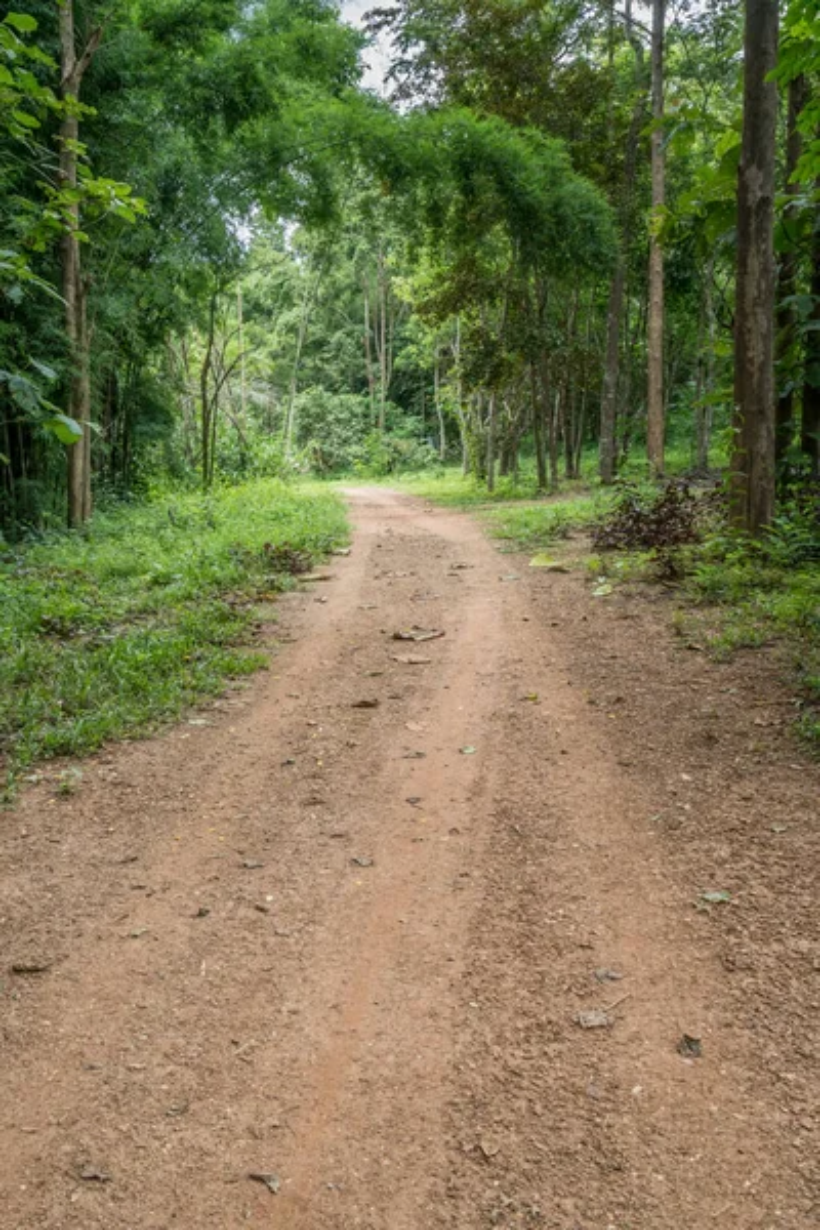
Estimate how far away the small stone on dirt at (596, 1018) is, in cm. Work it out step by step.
Endpoints: (574, 1023), (612, 1017)
Physical span ≈ 11.2 cm
Span in the image = √((612 − 574)² + (1023 − 1017)²) = 38 px
Focal length ≈ 830 px
Depth = focal length × physical span ÷ span in the image = 830 × 11.2 ÷ 38 = 244.6 cm
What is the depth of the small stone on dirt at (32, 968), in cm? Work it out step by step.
Endpoints: (10, 968), (49, 968)
Physical span ≈ 12.9 cm
Span in the image = 49 − 10 = 39 px
Depth = focal length × physical span ÷ span in the image = 830 × 12.9 ÷ 39 = 274.5 cm
